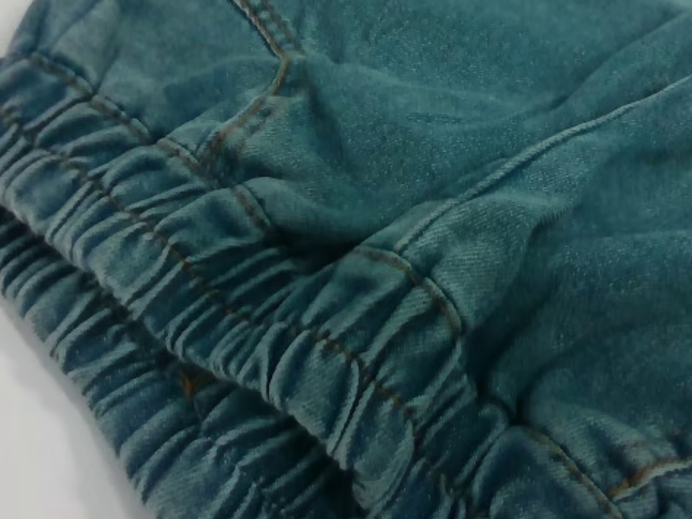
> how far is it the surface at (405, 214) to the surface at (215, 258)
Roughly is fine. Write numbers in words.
Five centimetres
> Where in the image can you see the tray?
Tray not visible
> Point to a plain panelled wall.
Plain panelled wall not visible
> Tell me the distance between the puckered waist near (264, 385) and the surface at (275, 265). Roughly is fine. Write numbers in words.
Three centimetres
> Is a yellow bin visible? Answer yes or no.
No
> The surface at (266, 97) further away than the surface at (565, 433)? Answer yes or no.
Yes
